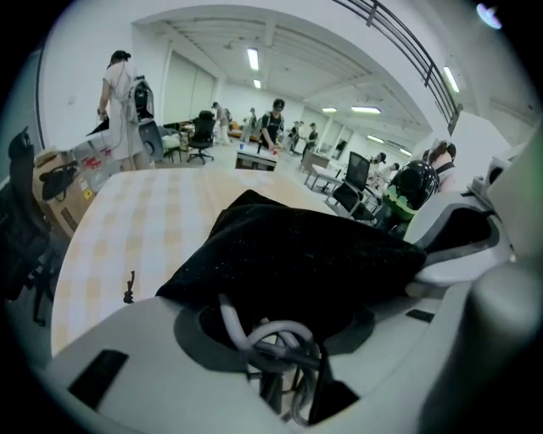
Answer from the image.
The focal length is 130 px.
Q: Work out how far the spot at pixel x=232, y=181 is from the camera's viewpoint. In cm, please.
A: 38 cm
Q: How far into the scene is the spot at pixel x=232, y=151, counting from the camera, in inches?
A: 150 in
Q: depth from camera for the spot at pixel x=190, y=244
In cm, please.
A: 19 cm
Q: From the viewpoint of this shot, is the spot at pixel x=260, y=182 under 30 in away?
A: yes
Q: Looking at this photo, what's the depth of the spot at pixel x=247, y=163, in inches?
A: 79 in
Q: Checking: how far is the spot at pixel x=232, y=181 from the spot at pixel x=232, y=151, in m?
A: 4.13 m
